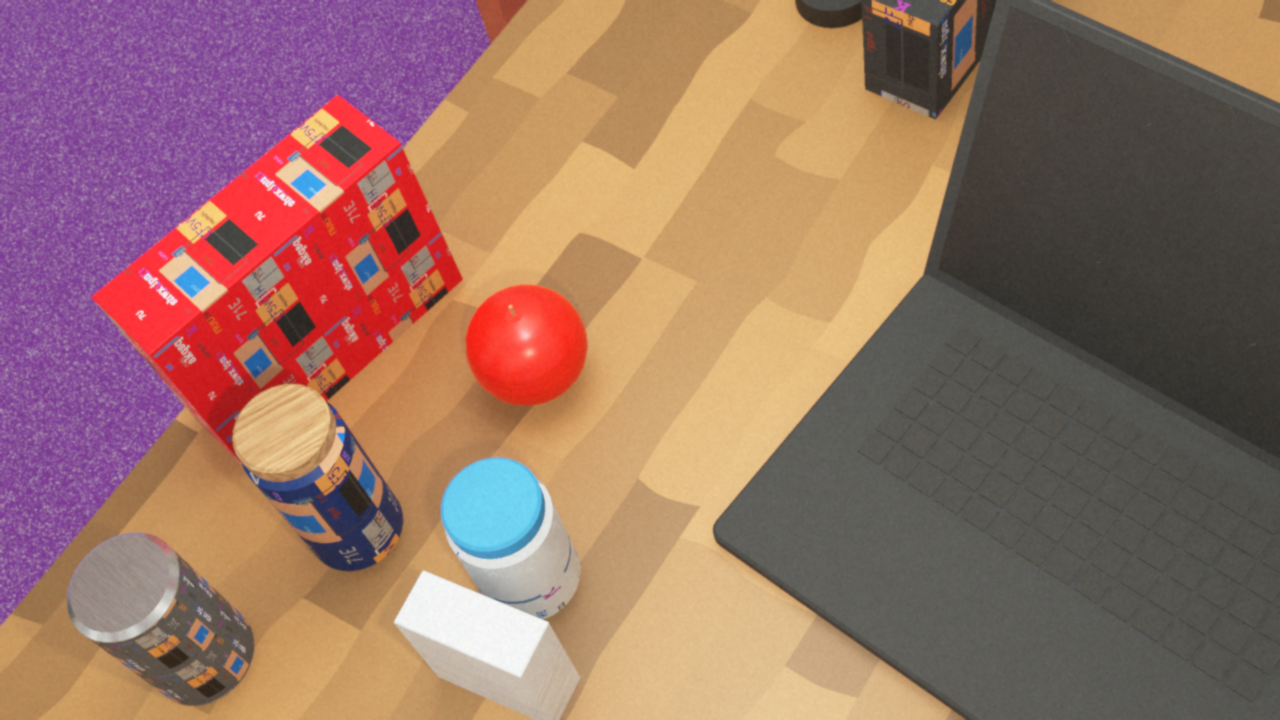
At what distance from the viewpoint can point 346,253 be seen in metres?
0.950

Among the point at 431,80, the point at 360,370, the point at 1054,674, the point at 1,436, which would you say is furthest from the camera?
the point at 431,80

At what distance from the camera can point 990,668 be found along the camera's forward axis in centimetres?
84.7

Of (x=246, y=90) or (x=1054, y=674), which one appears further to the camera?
(x=246, y=90)

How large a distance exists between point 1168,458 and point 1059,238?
0.147 metres

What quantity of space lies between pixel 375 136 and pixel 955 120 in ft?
1.354

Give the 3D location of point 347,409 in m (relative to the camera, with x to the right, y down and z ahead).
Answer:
(-0.200, 0.034, 1.018)

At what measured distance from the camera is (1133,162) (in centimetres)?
84.0

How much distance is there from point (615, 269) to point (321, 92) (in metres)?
1.548

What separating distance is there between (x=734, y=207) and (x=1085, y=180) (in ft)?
0.880

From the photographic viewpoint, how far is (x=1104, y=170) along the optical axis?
0.855 m

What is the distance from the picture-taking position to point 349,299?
978 mm

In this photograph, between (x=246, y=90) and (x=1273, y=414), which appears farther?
(x=246, y=90)

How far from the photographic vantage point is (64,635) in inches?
37.91

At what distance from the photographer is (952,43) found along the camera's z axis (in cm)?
102.1

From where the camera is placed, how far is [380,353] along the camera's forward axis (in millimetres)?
1036

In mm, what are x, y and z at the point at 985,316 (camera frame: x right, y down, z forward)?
(223, -28, 964)
